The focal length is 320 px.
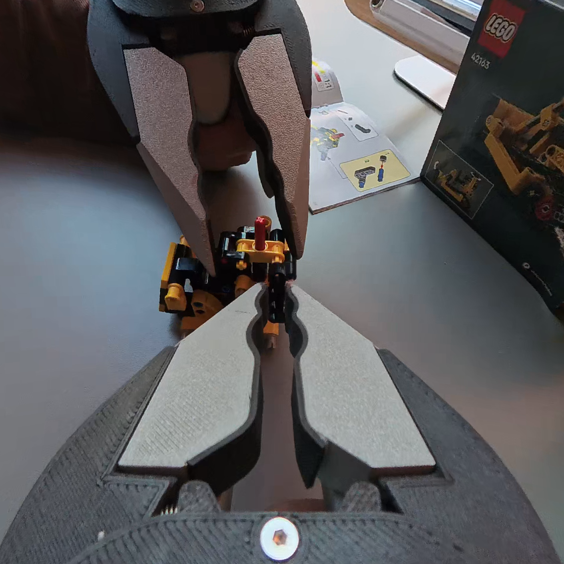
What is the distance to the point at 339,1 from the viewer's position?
487 mm

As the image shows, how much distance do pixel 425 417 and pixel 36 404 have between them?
0.180m

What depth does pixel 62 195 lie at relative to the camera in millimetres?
241

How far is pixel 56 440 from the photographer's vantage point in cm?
14.5

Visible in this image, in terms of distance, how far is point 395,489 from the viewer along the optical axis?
0.056 meters

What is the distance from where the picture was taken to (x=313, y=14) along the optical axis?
1.498ft

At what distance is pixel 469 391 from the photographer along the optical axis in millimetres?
172

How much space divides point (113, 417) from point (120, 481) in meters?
0.017

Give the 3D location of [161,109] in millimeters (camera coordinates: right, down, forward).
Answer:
(-52, -72, 149)

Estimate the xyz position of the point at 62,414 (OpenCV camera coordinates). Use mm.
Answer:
(-109, 67, 152)

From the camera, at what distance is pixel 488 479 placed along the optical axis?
59 mm

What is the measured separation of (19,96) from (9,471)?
0.852 feet

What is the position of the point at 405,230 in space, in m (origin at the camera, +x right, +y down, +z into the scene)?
(0.090, -0.034, 0.242)

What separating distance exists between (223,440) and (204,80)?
18.2cm

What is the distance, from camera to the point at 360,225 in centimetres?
24.2

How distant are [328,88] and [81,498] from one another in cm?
36.2

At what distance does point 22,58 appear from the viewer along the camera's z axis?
0.238 metres
